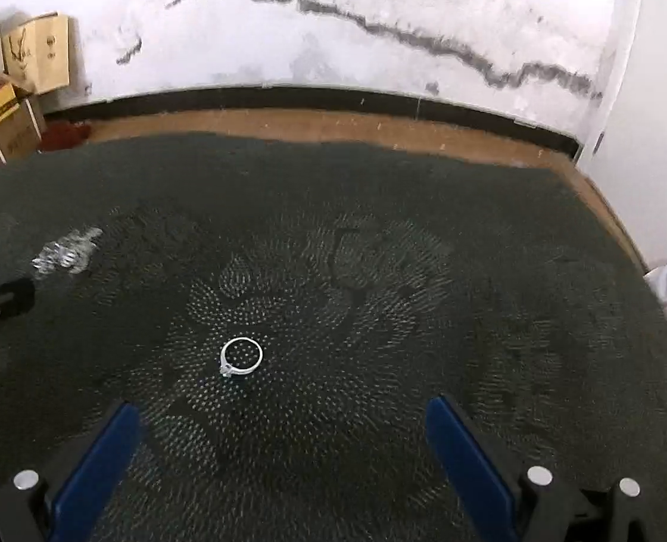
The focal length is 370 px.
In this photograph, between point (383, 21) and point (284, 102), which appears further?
point (284, 102)

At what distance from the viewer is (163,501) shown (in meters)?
0.115

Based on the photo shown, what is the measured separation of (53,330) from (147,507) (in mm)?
116

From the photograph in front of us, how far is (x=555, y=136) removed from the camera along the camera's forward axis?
1.346 meters

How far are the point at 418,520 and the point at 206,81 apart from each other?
151.5cm

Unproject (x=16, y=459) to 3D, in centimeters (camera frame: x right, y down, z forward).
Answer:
(-15.1, 9.0, 10.8)

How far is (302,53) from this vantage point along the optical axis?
119.3 cm

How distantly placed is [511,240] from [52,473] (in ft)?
0.913

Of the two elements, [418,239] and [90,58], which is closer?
[418,239]

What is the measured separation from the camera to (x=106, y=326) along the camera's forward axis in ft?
0.548

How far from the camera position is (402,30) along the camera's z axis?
1115mm

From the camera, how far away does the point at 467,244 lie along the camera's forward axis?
234 millimetres

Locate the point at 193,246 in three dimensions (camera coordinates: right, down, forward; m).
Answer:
(-0.084, -0.016, 0.211)

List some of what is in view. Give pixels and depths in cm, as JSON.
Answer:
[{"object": "dark textured cloth", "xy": [521, 280], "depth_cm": 21.7}]

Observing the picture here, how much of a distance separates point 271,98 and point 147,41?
565 mm

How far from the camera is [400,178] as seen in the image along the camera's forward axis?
27.8 centimetres

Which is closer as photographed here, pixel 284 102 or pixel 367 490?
pixel 367 490

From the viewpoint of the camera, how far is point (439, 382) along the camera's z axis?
6.52 inches
